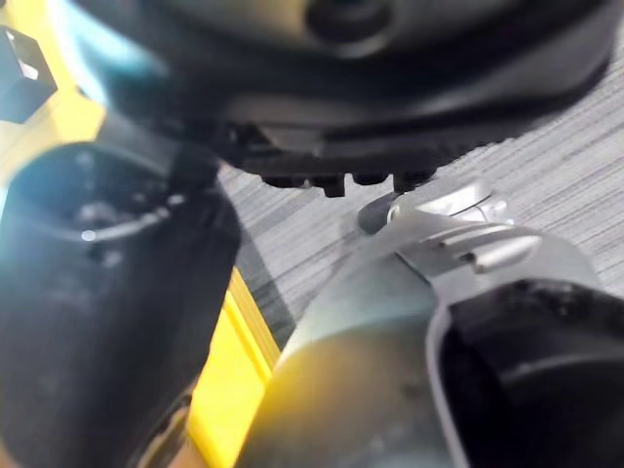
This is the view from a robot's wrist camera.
What's the depth to the surface at 245,232?
A. 16.3 inches
B. 28.0 inches
B.

What's the depth to the surface at 279,321?
A. 51.7 inches
B. 8.0 inches
C. 27.8 inches
D. 14.9 inches
C.

What's the depth to the surface at 557,225?
A. 14.1 inches
B. 9.1 inches
C. 22.0 inches
D. 34.3 inches
C.

